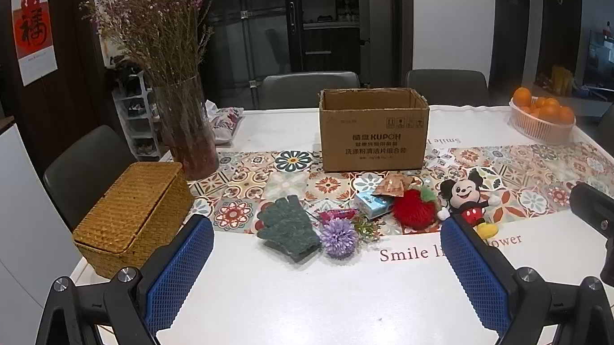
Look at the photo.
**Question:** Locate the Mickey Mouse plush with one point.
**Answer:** (468, 202)

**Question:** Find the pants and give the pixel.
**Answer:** not found

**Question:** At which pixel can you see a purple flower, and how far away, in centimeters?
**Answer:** (339, 237), 39.8 centimeters

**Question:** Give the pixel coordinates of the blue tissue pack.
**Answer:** (374, 205)

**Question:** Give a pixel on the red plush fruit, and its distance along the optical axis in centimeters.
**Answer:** (415, 208), 44.2 centimeters

